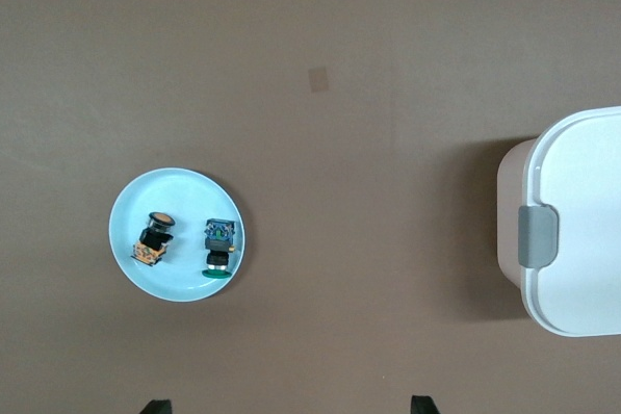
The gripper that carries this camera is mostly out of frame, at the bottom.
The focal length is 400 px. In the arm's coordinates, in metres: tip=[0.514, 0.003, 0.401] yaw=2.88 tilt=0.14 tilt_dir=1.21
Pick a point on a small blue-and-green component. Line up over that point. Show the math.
Small blue-and-green component: pixel (220, 247)
Spot straight below the gripper: (315, 231)
Offset right in the picture ≈ -0.127 m
Offset up in the picture ≈ -0.013 m
Picture right, in the arm's axes = (cos(yaw), sin(yaw)) = (cos(2.88), sin(2.88)) = (-0.966, 0.259)
Picture up, in the arm's axes = (-sin(yaw), cos(yaw)) = (-0.259, -0.966)
Move = offset right · picture right + offset up · picture up = -0.127 · (-0.966, 0.259) + (-0.013) · (-0.259, -0.966) = (0.126, -0.020) m
Goal = tip + move = (0.514, 0.003) + (0.126, -0.020) = (0.640, -0.017) m
Length of the move = √(0.126² + (-0.020)²) = 0.128 m
Lined up already (within 0.02 m)? 0.128 ≥ 0.02, so no
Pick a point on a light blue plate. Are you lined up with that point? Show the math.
Light blue plate: pixel (182, 191)
Spot straight below the gripper: (315, 231)
Offset right in the picture ≈ -0.180 m
Offset up in the picture ≈ 0.059 m
Picture right, in the arm's axes = (cos(yaw), sin(yaw)) = (cos(2.88), sin(2.88)) = (-0.966, 0.259)
Picture up, in the arm's axes = (-sin(yaw), cos(yaw)) = (-0.259, -0.966)
Move = offset right · picture right + offset up · picture up = -0.180 · (-0.966, 0.259) + 0.059 · (-0.259, -0.966) = (0.159, -0.104) m
Goal = tip + move = (0.514, 0.003) + (0.159, -0.104) = (0.673, -0.101) m
Length of the move = √(0.159² + (-0.104)²) = 0.190 m
Lined up (within 0.02 m)? 0.190 ≥ 0.02, so no
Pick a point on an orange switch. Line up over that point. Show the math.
Orange switch: pixel (154, 237)
Spot straight below the gripper: (315, 231)
Offset right in the picture ≈ -0.213 m
Offset up in the picture ≈ 0.002 m
Picture right, in the arm's axes = (cos(yaw), sin(yaw)) = (cos(2.88), sin(2.88)) = (-0.966, 0.259)
Picture up, in the arm's axes = (-sin(yaw), cos(yaw)) = (-0.259, -0.966)
Move = offset right · picture right + offset up · picture up = -0.213 · (-0.966, 0.259) + 0.002 · (-0.259, -0.966) = (0.205, -0.057) m
Goal = tip + move = (0.514, 0.003) + (0.205, -0.057) = (0.719, -0.054) m
Length of the move = √(0.205² + (-0.057)²) = 0.213 m
Lined up already (within 0.02 m)? 0.213 ≥ 0.02, so no
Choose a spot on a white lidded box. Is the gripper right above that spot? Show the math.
White lidded box: pixel (592, 217)
Spot straight below the gripper: (315, 231)
Offset right in the picture ≈ 0.278 m
Offset up in the picture ≈ 0.035 m
Picture right, in the arm's axes = (cos(yaw), sin(yaw)) = (cos(2.88), sin(2.88)) = (-0.966, 0.259)
Picture up, in the arm's axes = (-sin(yaw), cos(yaw)) = (-0.259, -0.966)
Move = offset right · picture right + offset up · picture up = 0.278 · (-0.966, 0.259) + 0.035 · (-0.259, -0.966) = (-0.278, 0.038) m
Goal = tip + move = (0.514, 0.003) + (-0.278, 0.038) = (0.236, 0.041) m
Length of the move = √((-0.278)² + 0.038²) = 0.281 m
Lined up (within 0.02 m)? 0.281 ≥ 0.02, so no
